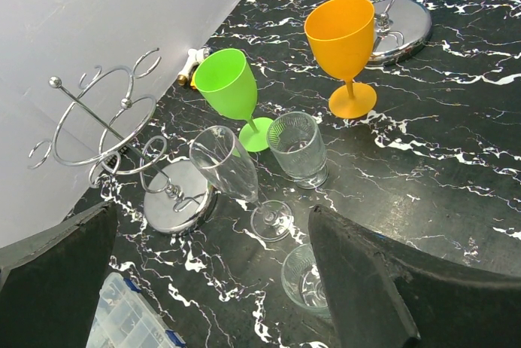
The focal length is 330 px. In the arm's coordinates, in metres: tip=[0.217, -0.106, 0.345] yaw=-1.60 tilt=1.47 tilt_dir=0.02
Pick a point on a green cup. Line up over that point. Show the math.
Green cup: pixel (216, 71)
Spot straight below the gripper: (325, 318)
Gap right in the picture ≈ -0.081 m
Gap up in the picture ≈ 0.335 m
Picture right, in the arm's axes = (cos(yaw), sin(yaw)) = (cos(-1.60), sin(-1.60)) = (-0.029, -1.000)
Picture up, in the arm's axes = (-sin(yaw), cos(yaw)) = (1.000, -0.029)
Move = gap right * picture right + gap up * picture up = -0.081 * (-0.029, -1.000) + 0.335 * (1.000, -0.029) = (0.337, 0.071) m
New position = tip + move = (0.217, -0.106) + (0.337, 0.071) = (0.554, -0.035) m
Distance to move = sqrt(0.337^2 + 0.071^2) = 0.344 m
Lined up already (within 0.02 m)? 0.344 >= 0.02, so no
